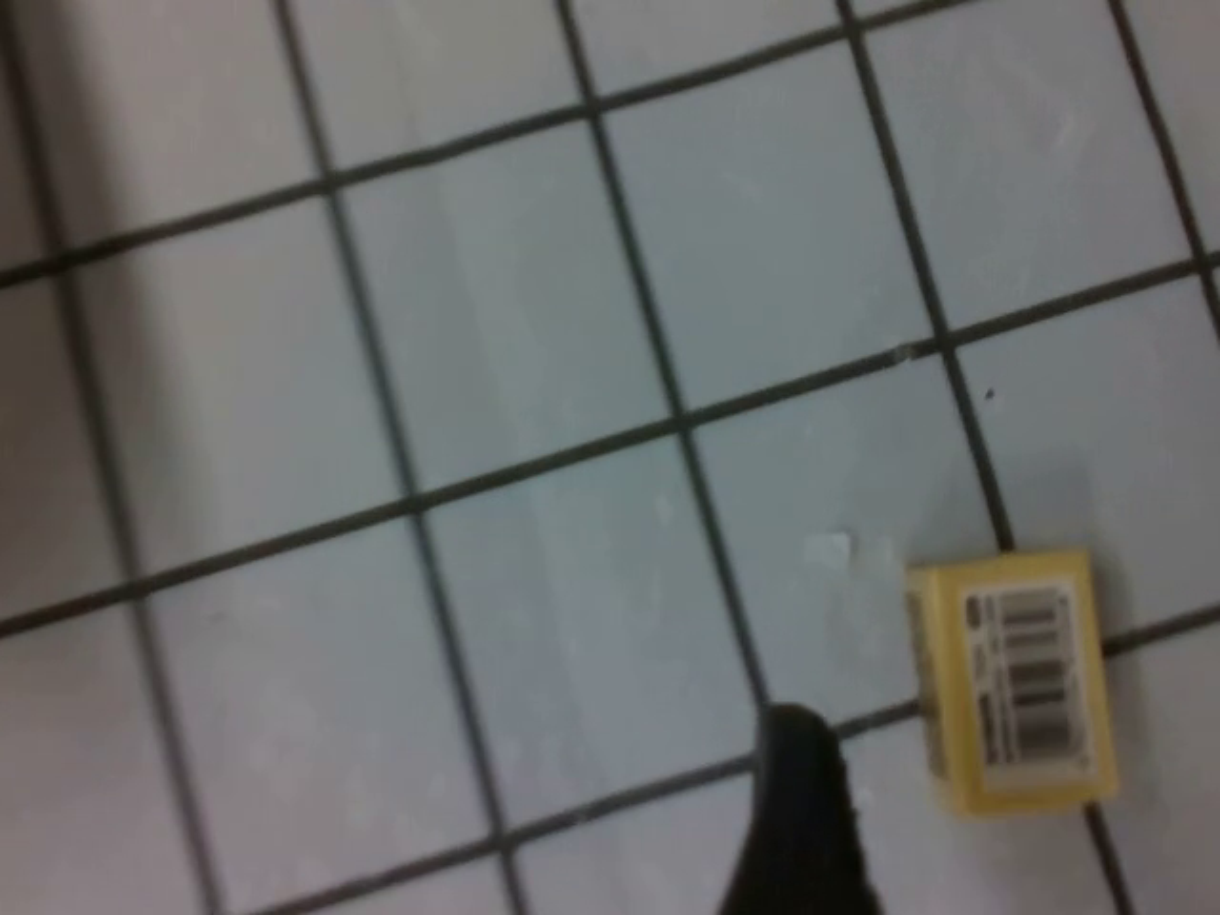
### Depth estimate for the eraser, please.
16.5 cm.

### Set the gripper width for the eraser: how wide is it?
2.6 cm.

